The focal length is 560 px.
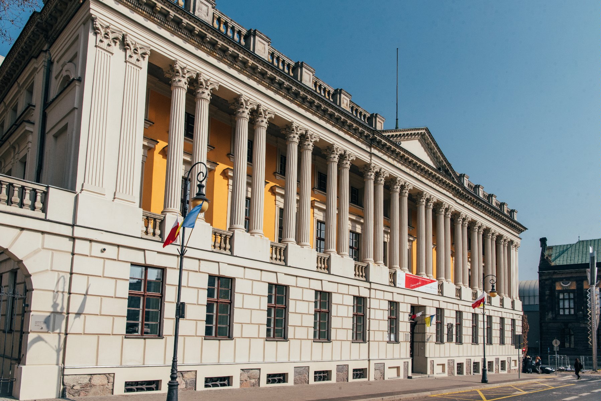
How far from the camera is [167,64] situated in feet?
73.3

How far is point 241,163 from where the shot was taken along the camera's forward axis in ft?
80.3

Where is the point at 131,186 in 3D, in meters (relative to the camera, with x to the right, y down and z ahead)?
(-5.95, -0.50, 19.70)

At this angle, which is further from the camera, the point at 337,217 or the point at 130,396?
the point at 337,217

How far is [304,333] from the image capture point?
26375 millimetres

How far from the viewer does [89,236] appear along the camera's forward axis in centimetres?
1811

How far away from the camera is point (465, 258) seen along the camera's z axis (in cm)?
4381

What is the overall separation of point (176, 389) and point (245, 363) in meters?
8.41

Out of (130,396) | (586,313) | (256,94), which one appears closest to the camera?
(130,396)

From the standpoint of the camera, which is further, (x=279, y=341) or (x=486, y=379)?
(x=486, y=379)

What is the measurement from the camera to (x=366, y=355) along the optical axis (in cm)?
3056

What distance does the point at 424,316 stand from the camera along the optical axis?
36531 mm

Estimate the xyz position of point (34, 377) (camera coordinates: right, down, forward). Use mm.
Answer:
(-7627, 5064, 16062)

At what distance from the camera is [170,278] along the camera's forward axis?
67.3 feet

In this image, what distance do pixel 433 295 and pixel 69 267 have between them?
2661 cm

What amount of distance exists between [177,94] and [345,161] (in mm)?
12085

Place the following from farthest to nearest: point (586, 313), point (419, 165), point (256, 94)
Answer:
point (586, 313) > point (419, 165) > point (256, 94)

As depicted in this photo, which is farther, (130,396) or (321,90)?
(321,90)

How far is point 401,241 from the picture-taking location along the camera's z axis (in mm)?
37500

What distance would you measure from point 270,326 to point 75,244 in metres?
10.2

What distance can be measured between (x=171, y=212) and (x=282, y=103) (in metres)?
8.90

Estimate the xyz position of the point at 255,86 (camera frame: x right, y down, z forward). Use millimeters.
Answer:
(-2067, -5176, 25484)

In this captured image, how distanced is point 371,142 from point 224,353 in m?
16.6
